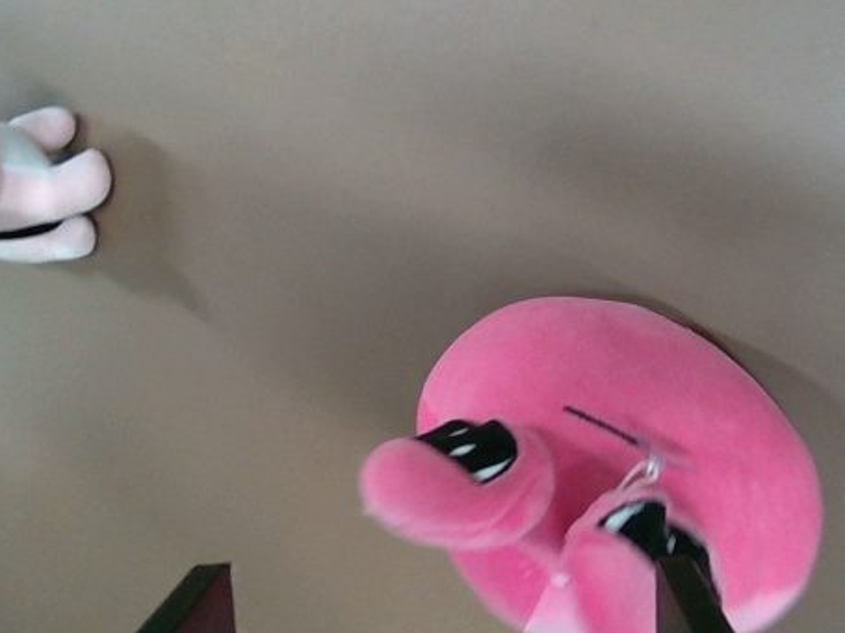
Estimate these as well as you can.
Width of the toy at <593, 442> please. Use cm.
That'd be about 16.8 cm.

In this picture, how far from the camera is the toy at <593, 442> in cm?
Roughly 25.2 cm.

